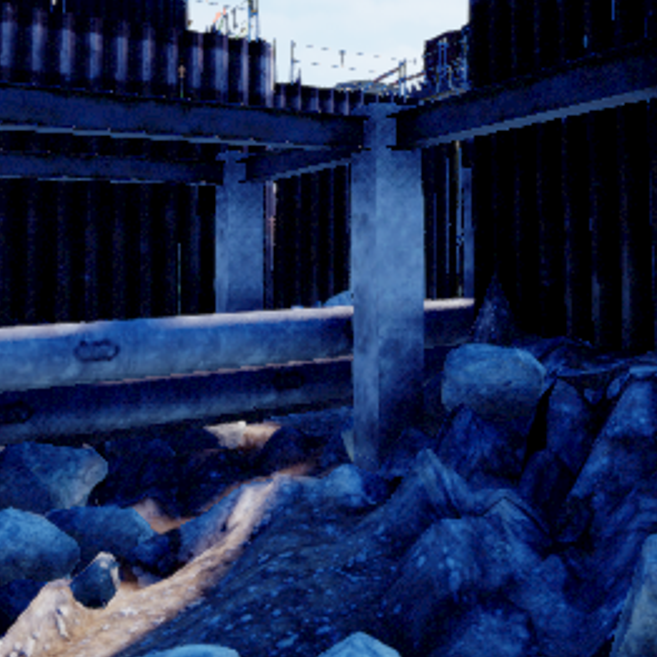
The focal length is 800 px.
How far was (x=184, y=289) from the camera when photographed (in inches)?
718

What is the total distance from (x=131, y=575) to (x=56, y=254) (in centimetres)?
970

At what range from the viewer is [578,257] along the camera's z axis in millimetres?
9585

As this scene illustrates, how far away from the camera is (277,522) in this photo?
26.0 feet

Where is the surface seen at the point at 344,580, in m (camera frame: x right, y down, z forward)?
(0.19, 1.76, 6.28)

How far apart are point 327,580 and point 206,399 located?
5.12 m

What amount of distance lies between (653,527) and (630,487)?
0.71 m

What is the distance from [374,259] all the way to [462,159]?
1766 centimetres

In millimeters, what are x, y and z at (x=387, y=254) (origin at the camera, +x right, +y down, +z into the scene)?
(703, -863, 9121)

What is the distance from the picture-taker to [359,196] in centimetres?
936

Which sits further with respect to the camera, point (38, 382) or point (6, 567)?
point (38, 382)

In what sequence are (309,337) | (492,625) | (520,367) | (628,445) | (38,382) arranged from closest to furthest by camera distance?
(492,625)
(628,445)
(520,367)
(38,382)
(309,337)

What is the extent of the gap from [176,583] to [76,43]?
12468 mm

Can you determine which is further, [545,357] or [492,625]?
[545,357]

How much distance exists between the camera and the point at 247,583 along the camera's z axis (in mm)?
6712

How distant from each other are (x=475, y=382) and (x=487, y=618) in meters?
3.11

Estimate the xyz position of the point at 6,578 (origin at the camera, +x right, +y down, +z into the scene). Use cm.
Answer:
(-285, 221, 894)

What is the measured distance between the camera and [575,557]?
5.83m

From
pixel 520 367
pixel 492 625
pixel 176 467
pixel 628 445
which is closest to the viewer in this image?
pixel 492 625

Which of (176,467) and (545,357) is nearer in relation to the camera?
(545,357)

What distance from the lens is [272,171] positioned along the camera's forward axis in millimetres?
12503

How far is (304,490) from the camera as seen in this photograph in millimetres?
8518

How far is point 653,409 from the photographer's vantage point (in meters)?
6.55
